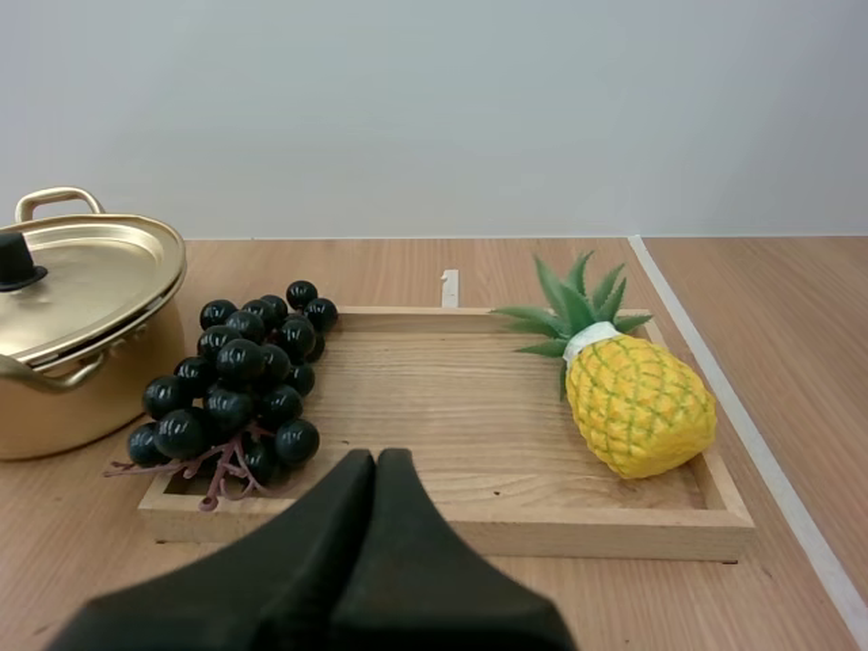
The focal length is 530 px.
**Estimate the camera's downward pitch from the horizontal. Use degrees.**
36

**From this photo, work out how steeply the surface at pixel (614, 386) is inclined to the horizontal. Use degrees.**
41

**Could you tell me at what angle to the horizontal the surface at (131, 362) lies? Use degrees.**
75

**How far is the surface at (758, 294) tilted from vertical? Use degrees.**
90

